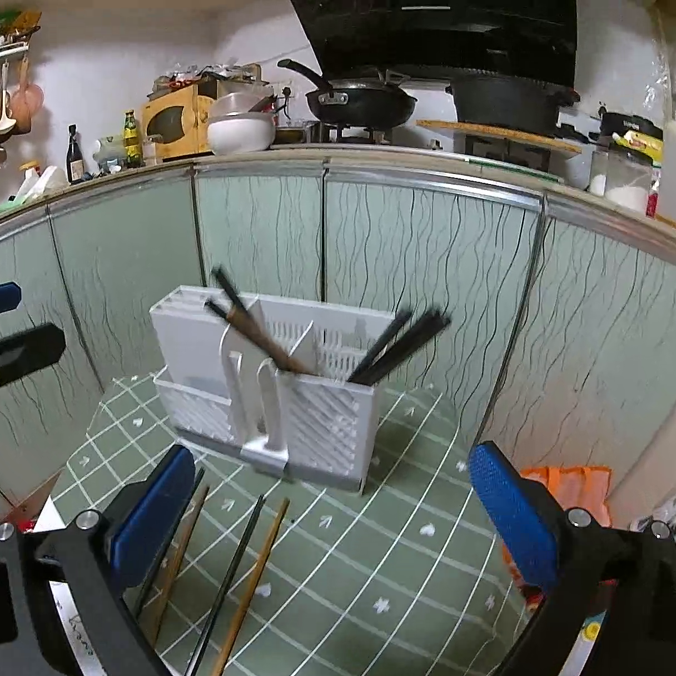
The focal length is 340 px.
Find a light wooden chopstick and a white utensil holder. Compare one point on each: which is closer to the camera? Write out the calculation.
Light wooden chopstick: pixel (174, 565), depth ≈ 26.9 cm
White utensil holder: pixel (227, 399), depth ≈ 32.0 cm
Comparison: 26.9 < 32.0
Answer: light wooden chopstick
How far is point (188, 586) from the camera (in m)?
0.254
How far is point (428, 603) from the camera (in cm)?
24.6
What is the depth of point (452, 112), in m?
0.884
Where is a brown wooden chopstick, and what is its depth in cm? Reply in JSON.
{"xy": [270, 537], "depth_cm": 30.6}
